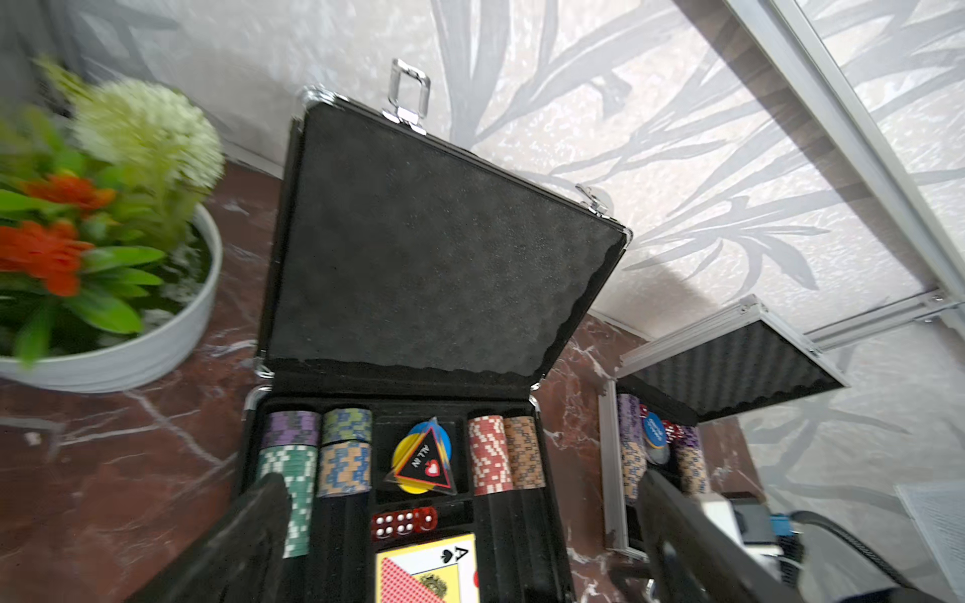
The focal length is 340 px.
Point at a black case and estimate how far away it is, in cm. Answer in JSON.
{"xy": [440, 271], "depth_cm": 28.5}
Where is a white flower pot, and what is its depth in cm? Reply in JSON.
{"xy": [128, 365], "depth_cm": 19.5}
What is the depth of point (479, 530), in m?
0.33
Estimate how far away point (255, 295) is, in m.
0.33
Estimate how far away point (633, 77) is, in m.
0.35
